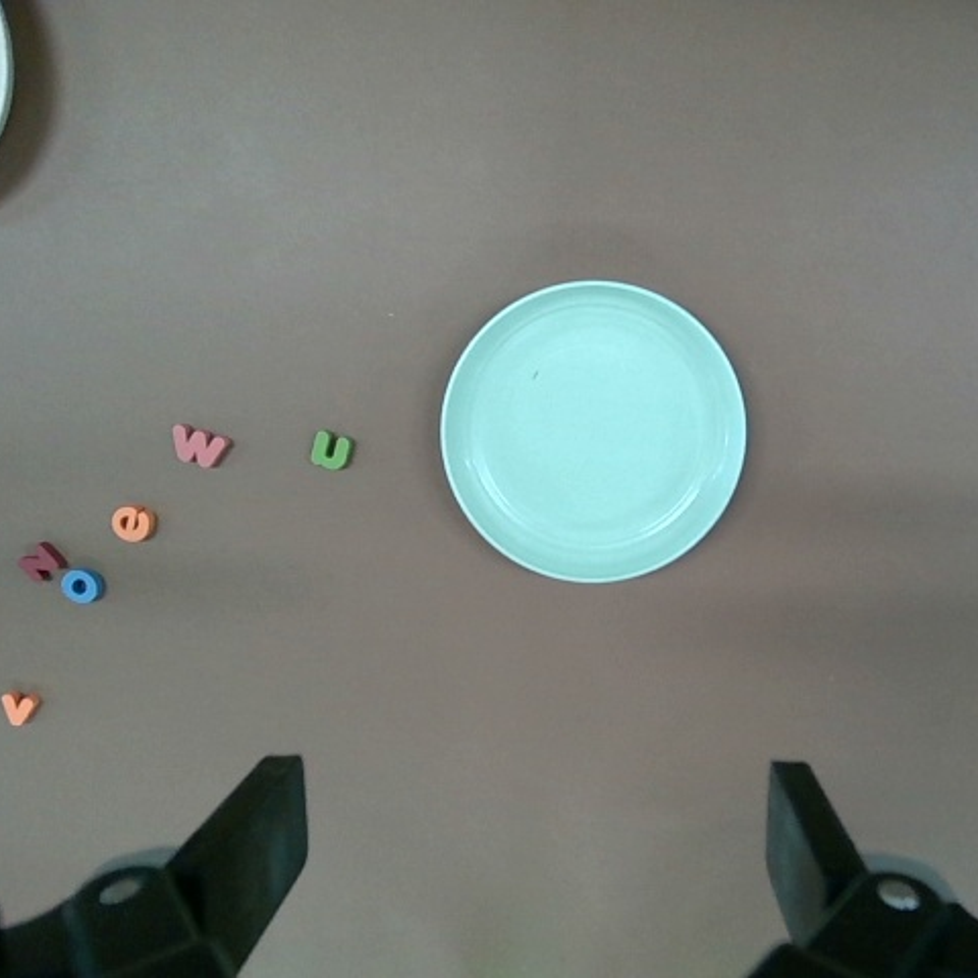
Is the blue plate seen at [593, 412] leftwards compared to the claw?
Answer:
nope
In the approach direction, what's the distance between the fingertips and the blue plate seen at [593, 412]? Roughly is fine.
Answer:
About 38 cm.
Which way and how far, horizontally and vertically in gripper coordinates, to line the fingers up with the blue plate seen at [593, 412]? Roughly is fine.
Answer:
Right 1 cm, up 7 cm.
